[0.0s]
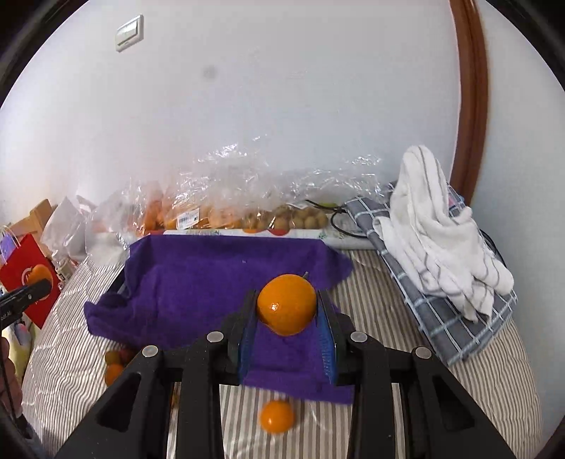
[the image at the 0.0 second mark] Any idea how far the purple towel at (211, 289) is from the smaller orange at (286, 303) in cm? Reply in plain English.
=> The vector from the purple towel at (211, 289) to the smaller orange at (286, 303) has a length of 22.9 cm.
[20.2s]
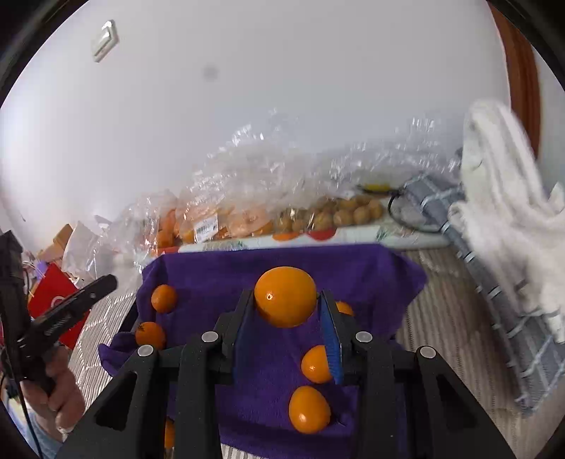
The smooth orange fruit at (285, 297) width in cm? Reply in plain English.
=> The span of the smooth orange fruit at (285, 297) from edge to edge is 3.3 cm.
